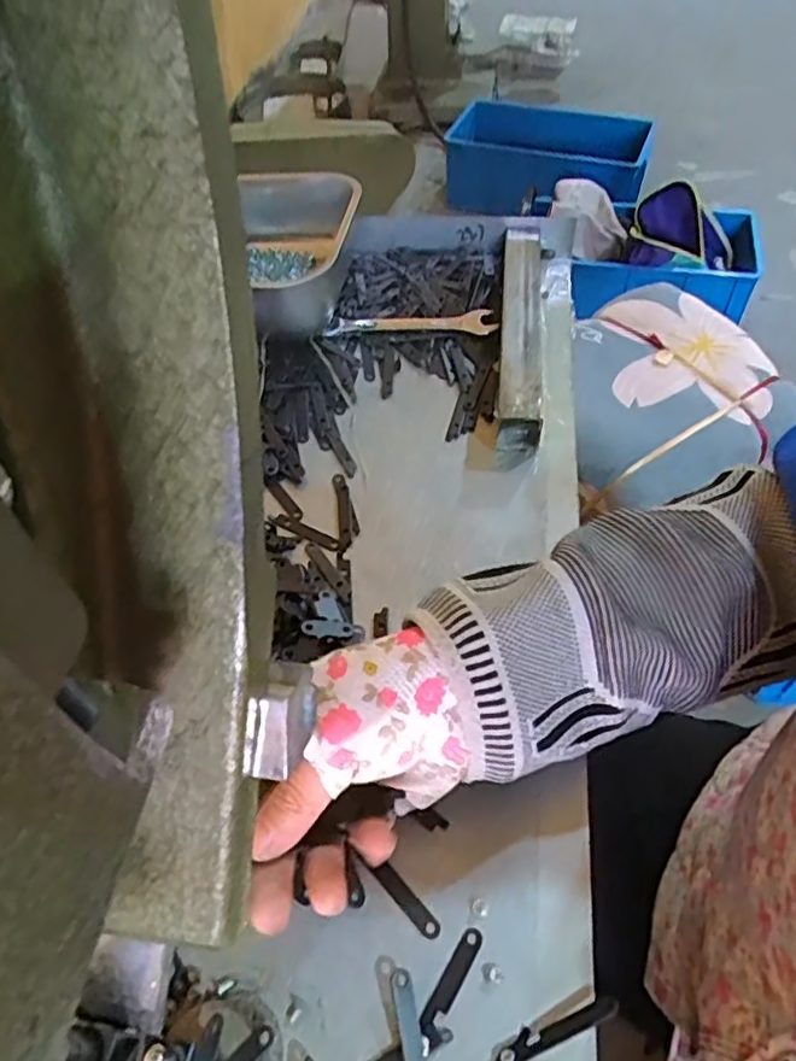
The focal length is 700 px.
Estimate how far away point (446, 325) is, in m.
0.561
